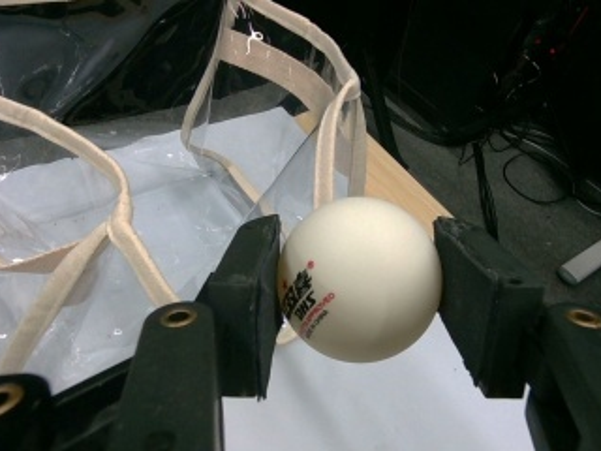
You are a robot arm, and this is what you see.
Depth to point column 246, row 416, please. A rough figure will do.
1 ft.

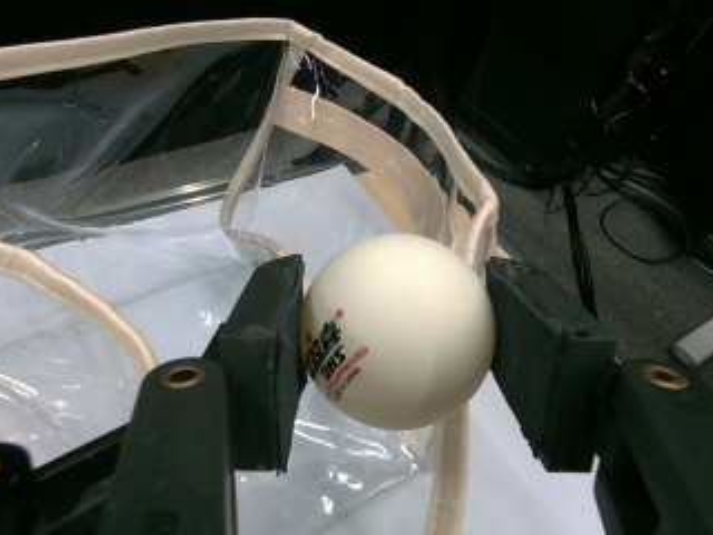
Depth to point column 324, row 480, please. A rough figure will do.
1 ft.

